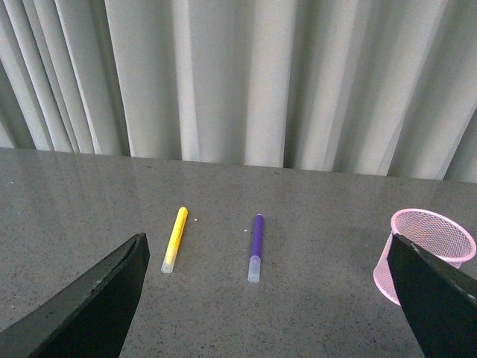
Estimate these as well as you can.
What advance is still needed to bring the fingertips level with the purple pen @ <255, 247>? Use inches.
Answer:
The purple pen @ <255, 247>: 10 in.
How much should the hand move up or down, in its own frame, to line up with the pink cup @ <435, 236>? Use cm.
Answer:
It's 18 cm down.
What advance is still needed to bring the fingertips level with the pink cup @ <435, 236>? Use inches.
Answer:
The pink cup @ <435, 236>: 9 in.
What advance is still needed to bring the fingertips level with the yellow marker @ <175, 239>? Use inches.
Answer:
The yellow marker @ <175, 239>: 11 in.
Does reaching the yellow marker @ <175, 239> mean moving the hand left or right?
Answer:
Easy: left.
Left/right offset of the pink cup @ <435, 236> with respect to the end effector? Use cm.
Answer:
Estimate: 25 cm right.
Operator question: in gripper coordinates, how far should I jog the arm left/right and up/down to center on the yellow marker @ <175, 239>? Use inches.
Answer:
It's 4 in left and 9 in down.
